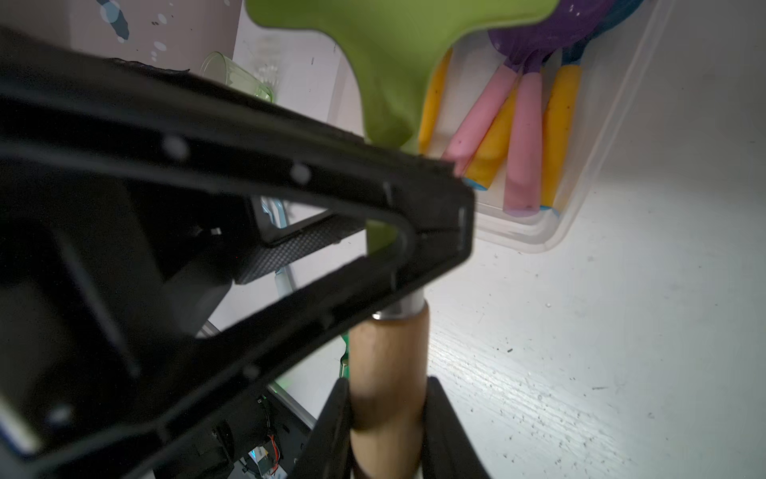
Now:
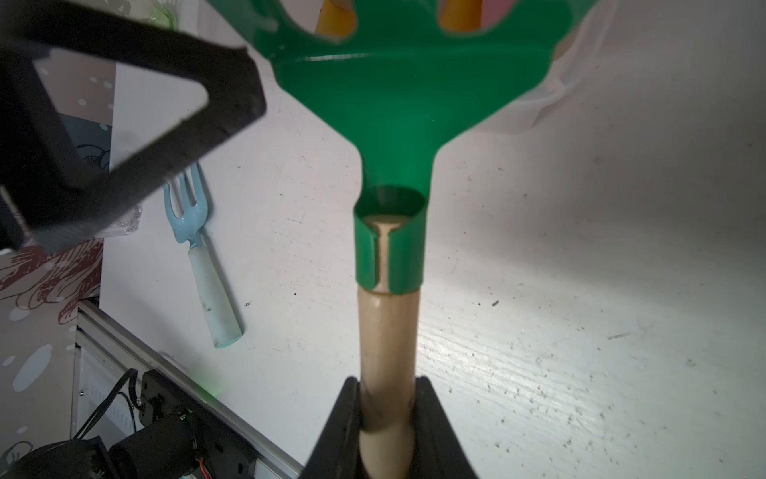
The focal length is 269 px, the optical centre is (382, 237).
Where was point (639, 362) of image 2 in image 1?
[614, 409]
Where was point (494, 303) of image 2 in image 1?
[509, 350]
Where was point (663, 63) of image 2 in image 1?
[643, 199]
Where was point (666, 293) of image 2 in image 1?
[636, 362]
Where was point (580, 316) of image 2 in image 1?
[572, 370]
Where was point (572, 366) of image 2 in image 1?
[564, 405]
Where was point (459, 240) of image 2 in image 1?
[485, 300]
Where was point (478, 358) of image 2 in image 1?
[494, 389]
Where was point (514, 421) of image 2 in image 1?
[519, 439]
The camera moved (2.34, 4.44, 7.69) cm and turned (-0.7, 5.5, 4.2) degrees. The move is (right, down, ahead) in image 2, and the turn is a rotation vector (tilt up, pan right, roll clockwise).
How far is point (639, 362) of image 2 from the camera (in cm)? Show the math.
In image 1: (614, 409)
Lens distortion: small, but non-square pixels can throw off triangulation
Depth: about 15.3 cm
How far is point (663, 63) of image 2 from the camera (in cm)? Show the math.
In image 1: (643, 199)
Lens distortion: small, but non-square pixels can throw off triangulation
Depth: about 14.4 cm
